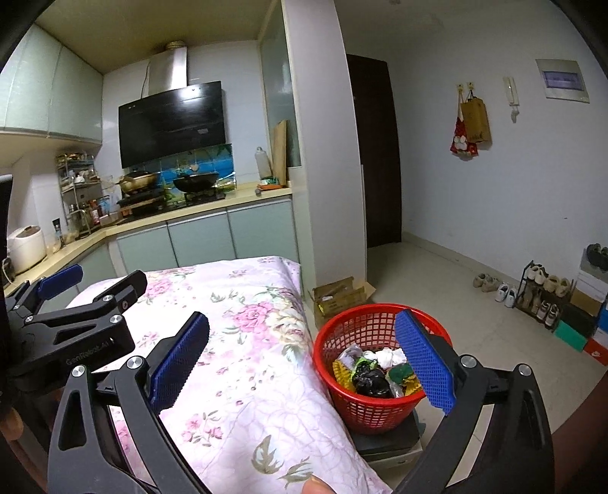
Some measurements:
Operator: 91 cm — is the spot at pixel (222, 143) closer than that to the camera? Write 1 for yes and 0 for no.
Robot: 0
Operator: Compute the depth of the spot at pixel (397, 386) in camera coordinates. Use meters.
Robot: 0.284 m
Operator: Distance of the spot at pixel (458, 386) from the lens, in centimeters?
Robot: 5.8 cm
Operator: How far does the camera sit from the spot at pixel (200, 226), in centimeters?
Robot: 124.2 cm
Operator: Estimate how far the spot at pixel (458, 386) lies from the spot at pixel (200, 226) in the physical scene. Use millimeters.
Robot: 1353 mm
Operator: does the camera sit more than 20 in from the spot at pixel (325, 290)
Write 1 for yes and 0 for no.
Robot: 1
